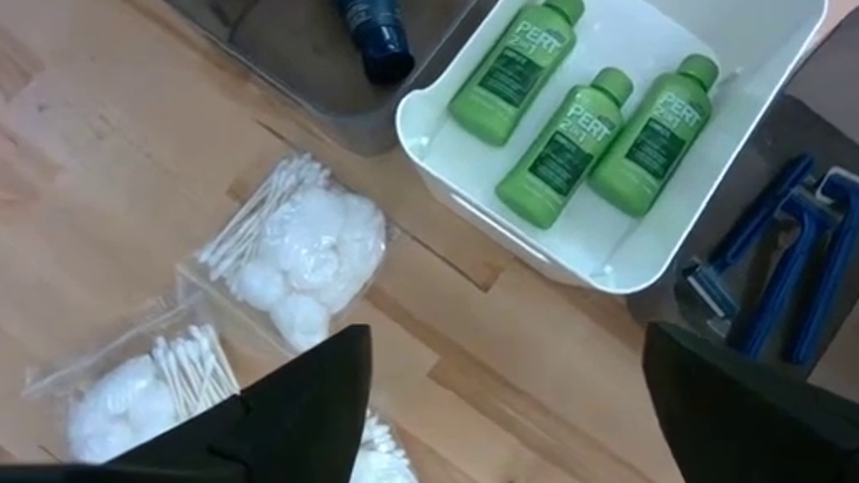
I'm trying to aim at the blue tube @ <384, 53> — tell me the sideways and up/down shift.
left 5.7 centimetres and up 5.8 centimetres
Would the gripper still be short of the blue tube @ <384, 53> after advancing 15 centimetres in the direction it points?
yes
